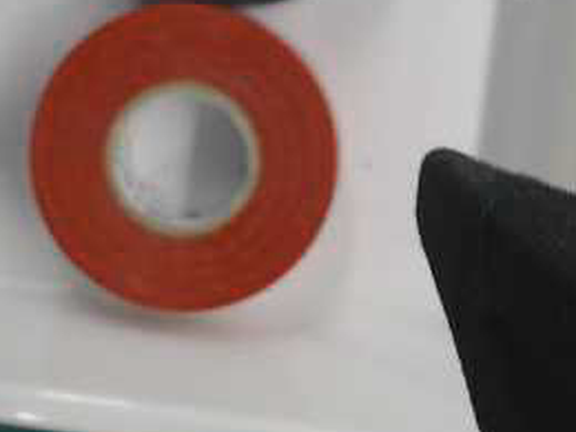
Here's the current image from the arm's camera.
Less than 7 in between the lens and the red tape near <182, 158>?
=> no
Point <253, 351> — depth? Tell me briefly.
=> Roughly 13.8 in from the viewpoint.
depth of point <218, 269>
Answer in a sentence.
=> It's about 13.2 in away.
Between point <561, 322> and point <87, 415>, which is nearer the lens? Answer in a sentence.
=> The closer one is point <561, 322>.
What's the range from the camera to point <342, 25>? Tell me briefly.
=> Looks like 13.8 in.
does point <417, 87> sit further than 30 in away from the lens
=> no
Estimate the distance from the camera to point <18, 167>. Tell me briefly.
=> Looks like 14.0 in.
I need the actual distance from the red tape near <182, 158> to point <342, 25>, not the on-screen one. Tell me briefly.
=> About 2.0 in, straight-line.
